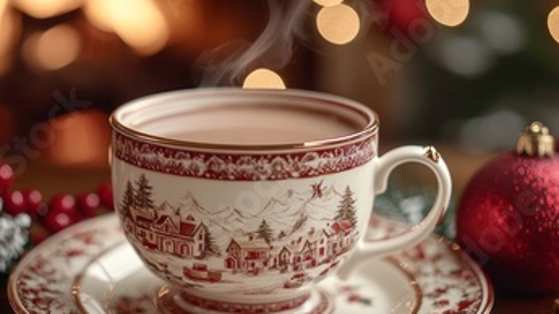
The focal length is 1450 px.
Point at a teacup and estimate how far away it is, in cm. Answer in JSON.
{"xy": [253, 198], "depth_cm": 46.8}
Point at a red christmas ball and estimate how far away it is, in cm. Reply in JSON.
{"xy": [530, 217], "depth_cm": 51.9}
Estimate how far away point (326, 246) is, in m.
0.486
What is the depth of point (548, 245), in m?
0.519
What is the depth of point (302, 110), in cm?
53.4
